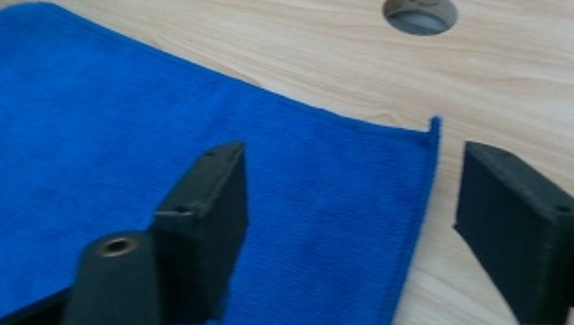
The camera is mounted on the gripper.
measured depth of the spot at (172, 287): 71 mm
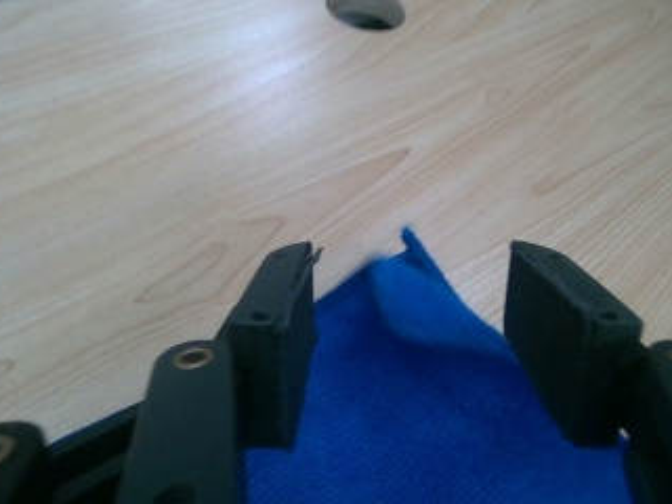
measured depth of the spot at (110, 219): 176 mm
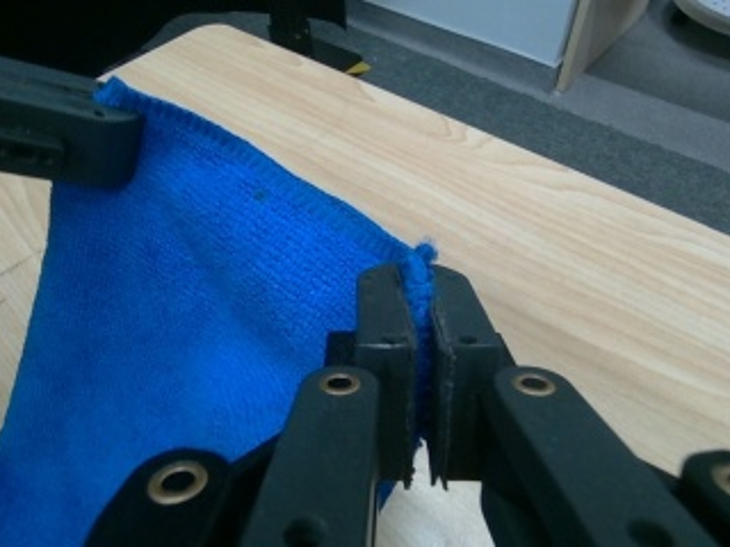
measured depth of the spot at (703, 151): 1190 mm
